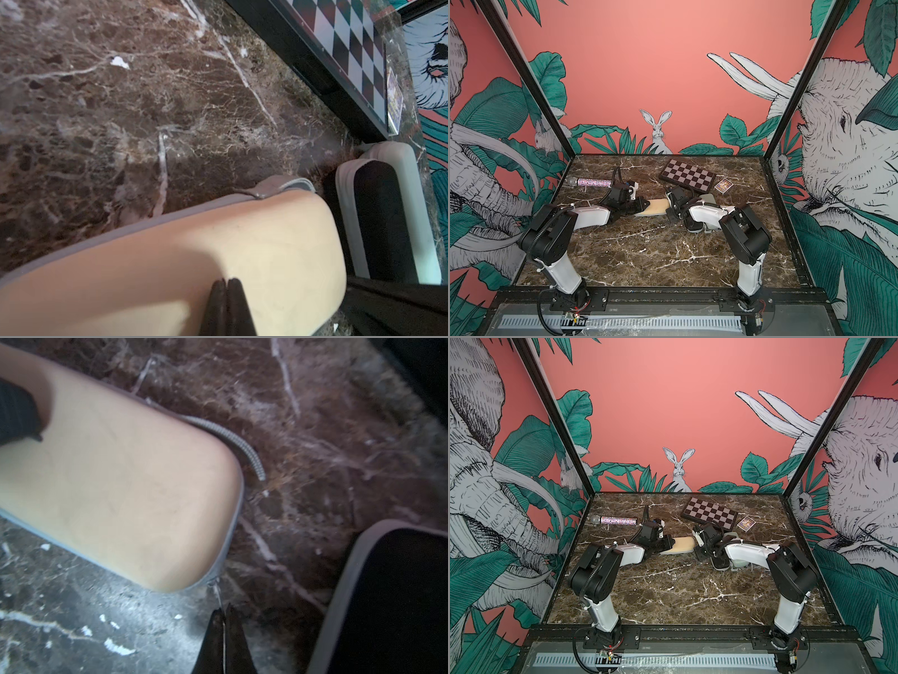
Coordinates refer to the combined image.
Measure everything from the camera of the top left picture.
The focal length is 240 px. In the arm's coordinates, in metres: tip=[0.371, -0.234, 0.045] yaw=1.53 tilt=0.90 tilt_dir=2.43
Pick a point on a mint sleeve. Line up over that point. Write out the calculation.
Mint sleeve: pixel (412, 205)
Where the gripper would land: (171, 267)
Offset right in the image ~ 0.258 m
Offset up in the image ~ 0.028 m
Image right, in the arm's axes = (cos(yaw), sin(yaw)) = (cos(1.53), sin(1.53)) = (0.041, 0.999)
Image up, in the arm's axes = (-sin(yaw), cos(yaw)) = (-0.999, 0.041)
Move = offset right * image right + offset up * image up = 0.258 * (0.041, 0.999) + 0.028 * (-0.999, 0.041) = (-0.017, 0.259) m
Target = tip + move = (0.371, -0.234) + (-0.017, 0.259) = (0.354, 0.025) m
Length of the move = sqrt((-0.017)**2 + 0.259**2) = 0.260 m
Lined up before moving (within 0.02 m)? 0.260 >= 0.02, so no
